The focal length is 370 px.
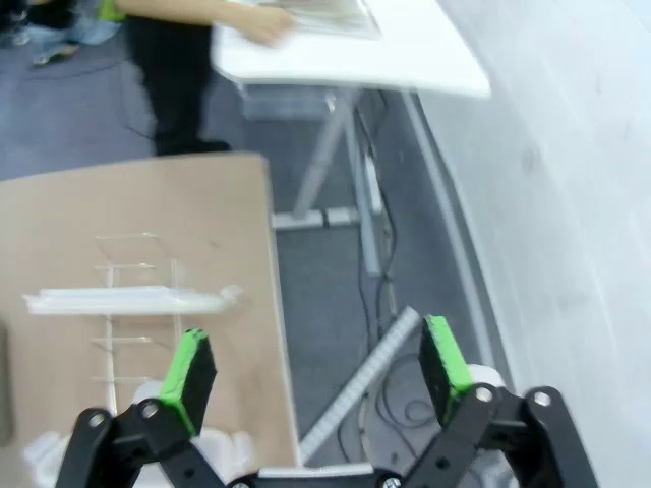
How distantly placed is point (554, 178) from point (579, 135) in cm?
17.9

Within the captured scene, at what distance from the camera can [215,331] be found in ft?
1.374

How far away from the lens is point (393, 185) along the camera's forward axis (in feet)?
5.351

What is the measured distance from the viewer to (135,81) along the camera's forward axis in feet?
5.138

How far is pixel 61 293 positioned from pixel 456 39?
0.932 metres

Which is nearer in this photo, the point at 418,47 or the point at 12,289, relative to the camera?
the point at 12,289

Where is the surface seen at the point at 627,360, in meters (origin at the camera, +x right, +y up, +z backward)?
(0.881, -0.320, -0.789)

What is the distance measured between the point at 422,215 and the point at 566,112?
2.576ft

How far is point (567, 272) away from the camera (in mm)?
1038

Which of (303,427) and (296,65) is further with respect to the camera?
(303,427)

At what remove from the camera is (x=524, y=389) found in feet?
4.062

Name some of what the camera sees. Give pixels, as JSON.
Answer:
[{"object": "clear lids", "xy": [131, 300]}]

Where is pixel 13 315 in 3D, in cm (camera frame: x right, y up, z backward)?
(-41.8, -8.6, -36.3)

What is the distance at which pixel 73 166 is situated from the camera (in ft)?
4.372

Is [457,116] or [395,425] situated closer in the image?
[395,425]

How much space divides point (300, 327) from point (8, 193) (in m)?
1.068

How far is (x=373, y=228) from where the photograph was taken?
152.1 centimetres

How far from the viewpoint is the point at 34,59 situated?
1502 mm
